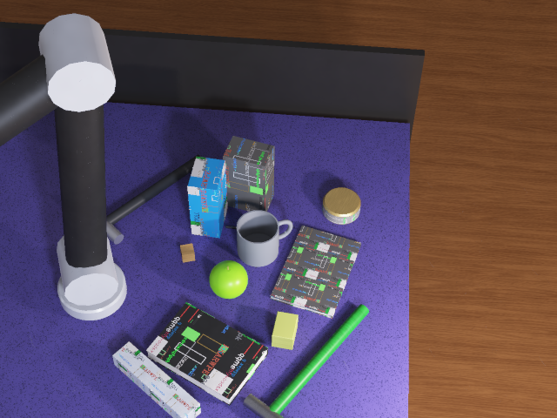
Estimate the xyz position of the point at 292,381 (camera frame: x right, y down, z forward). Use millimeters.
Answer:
(28, 337, 1945)

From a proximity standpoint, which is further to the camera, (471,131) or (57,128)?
(471,131)

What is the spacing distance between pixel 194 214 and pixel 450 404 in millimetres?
989

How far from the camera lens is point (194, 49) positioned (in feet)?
7.58

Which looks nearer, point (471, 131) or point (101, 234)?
point (101, 234)

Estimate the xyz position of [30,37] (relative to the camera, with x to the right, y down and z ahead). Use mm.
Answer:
(-577, -401, 2326)

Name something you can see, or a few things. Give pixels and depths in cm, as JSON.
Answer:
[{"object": "block", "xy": [187, 252], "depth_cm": 213.2}]

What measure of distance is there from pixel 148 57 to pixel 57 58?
0.81 metres

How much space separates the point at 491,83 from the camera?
3.46m

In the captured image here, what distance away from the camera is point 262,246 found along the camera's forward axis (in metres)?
2.09

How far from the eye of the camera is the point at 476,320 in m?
2.85

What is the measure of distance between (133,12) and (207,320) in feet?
6.36

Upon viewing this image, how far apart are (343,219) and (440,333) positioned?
77.4cm

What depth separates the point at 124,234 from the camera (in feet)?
7.20

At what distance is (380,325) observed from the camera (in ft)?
6.74

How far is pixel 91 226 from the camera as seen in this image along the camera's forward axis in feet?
6.12

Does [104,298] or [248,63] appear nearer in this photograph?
[104,298]

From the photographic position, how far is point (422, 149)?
326.3cm
